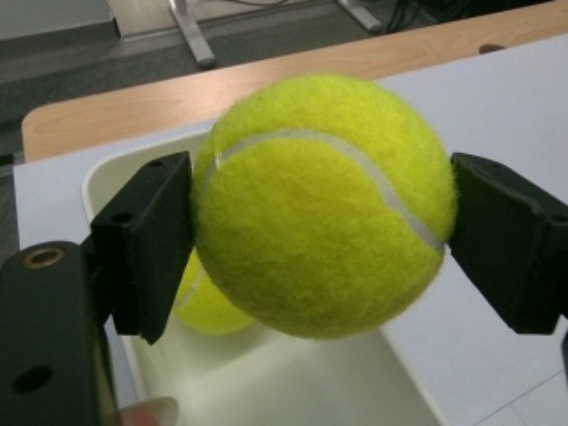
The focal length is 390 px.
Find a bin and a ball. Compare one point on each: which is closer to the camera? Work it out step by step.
Bin: pixel (274, 380), depth: about 22.8 cm
Ball: pixel (322, 205), depth: about 8.5 cm
Depths: 8.5 < 22.8
Closer to the camera: ball
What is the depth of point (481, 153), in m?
0.357
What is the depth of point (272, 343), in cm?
24.0
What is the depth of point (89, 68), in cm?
150.2
